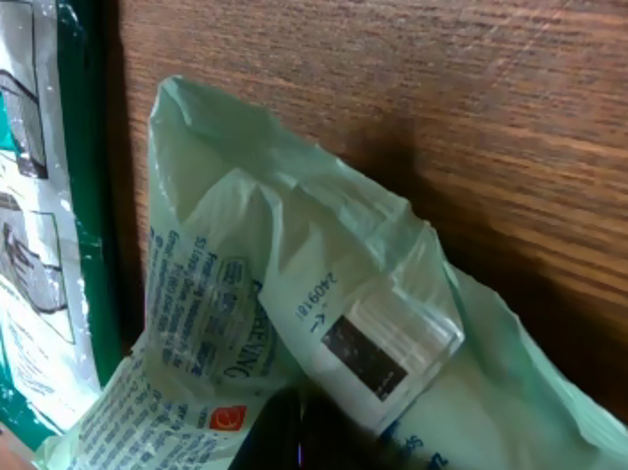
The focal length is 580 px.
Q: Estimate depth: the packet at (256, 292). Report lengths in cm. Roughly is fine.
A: 8
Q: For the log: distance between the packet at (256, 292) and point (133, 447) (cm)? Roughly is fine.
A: 4
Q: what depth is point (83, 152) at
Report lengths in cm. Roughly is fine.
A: 13
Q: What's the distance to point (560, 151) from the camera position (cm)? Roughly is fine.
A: 7
